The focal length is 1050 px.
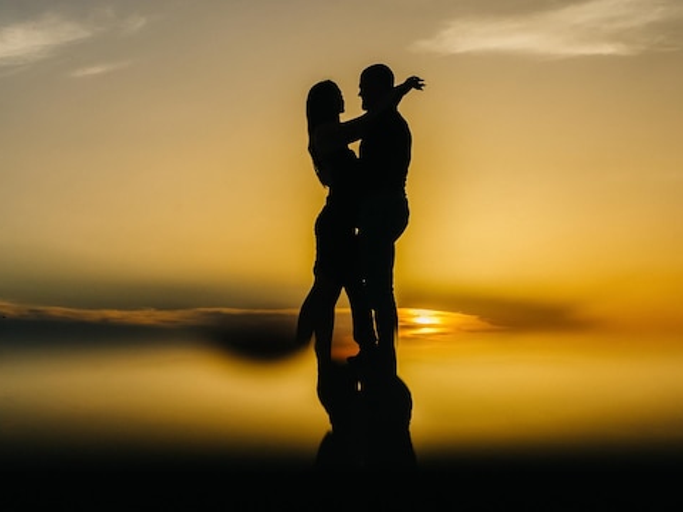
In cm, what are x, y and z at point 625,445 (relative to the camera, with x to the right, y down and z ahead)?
(351, 234, 1289)

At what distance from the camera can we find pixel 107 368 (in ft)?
84.8

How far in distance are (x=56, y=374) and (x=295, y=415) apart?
12.1 m

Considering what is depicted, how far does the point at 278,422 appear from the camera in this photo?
46.0 feet

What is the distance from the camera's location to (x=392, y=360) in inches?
536

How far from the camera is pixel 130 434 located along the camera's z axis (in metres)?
14.4

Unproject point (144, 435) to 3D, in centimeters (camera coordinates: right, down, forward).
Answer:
(-266, 243, 1414)

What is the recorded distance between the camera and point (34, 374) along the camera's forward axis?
2487cm

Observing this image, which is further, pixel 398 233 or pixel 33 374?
pixel 33 374

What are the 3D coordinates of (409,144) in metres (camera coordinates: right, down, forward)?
(0.88, -1.42, 13.41)

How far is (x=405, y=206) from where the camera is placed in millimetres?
13492

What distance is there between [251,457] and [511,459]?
2.89 metres

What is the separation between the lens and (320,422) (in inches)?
515

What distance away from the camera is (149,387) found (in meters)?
20.4

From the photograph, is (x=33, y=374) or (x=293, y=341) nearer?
(x=293, y=341)

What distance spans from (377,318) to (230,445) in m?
2.51

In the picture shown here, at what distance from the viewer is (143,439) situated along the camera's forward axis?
1372 cm

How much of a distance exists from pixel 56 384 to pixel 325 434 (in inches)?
439

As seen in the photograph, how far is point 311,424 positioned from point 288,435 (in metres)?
0.44

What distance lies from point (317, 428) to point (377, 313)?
1728 millimetres
